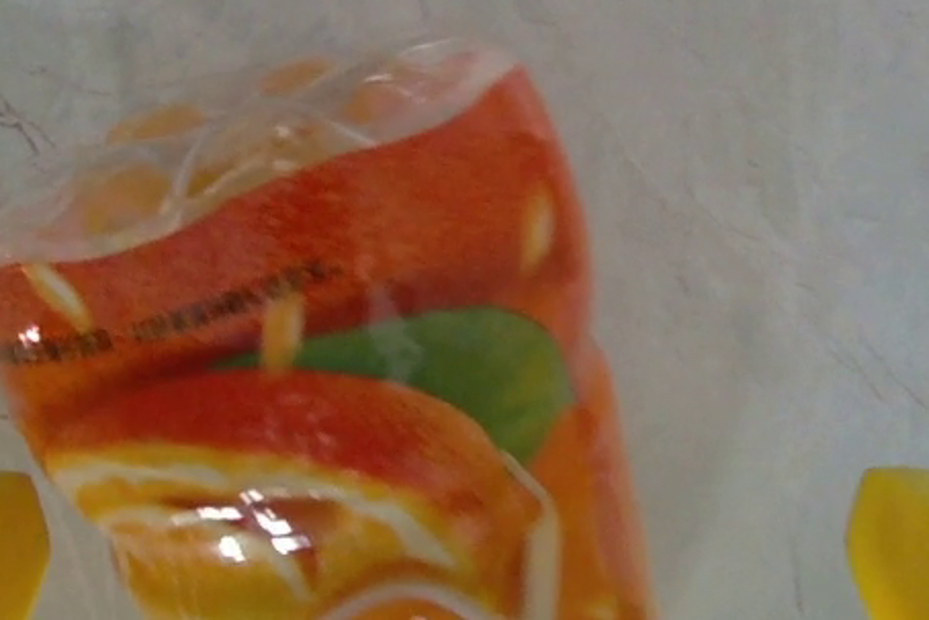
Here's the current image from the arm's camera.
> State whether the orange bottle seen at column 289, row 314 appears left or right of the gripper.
Left.
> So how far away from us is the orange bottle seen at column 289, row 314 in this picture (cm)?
Around 6.2cm.
